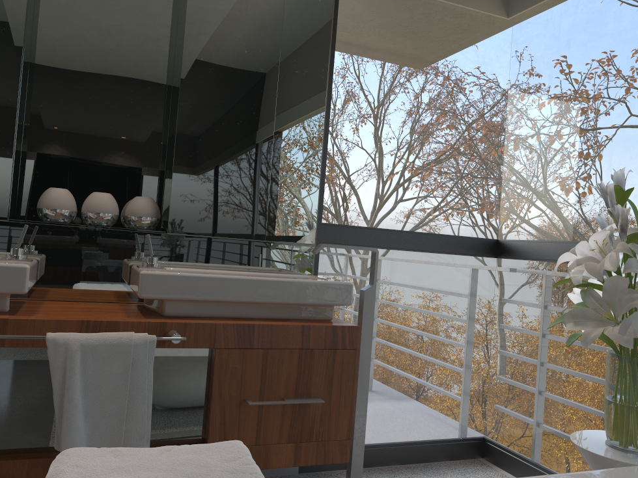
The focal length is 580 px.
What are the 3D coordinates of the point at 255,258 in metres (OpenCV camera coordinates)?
(-0.26, 0.08, 2.38)

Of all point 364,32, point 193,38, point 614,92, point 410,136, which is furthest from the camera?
point 410,136

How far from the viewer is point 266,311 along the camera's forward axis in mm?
2025

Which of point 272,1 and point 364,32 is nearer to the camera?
point 272,1

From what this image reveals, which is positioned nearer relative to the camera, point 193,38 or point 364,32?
point 193,38

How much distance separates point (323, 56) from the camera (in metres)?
2.48

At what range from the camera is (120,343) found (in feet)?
5.42

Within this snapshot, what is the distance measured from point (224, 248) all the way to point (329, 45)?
0.98 metres

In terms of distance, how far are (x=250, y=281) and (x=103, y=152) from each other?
2.98 feet

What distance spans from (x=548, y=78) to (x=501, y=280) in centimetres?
2908

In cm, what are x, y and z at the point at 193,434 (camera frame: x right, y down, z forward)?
(-41, 63, 187)

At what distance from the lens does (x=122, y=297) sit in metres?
2.18

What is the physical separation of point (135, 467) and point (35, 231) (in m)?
1.47

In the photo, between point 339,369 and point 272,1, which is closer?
point 339,369

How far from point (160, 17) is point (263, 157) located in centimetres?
75

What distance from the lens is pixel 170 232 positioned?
223 centimetres

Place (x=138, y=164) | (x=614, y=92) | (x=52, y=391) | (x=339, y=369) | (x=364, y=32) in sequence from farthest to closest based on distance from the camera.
(x=364, y=32)
(x=614, y=92)
(x=138, y=164)
(x=339, y=369)
(x=52, y=391)

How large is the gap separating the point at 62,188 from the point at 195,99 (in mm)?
641

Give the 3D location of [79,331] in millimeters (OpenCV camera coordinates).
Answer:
(-703, 271, 1693)

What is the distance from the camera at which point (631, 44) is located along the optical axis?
441 cm

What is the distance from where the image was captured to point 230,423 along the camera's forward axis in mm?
1869

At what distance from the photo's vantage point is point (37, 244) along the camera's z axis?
81.3 inches

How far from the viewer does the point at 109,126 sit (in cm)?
236
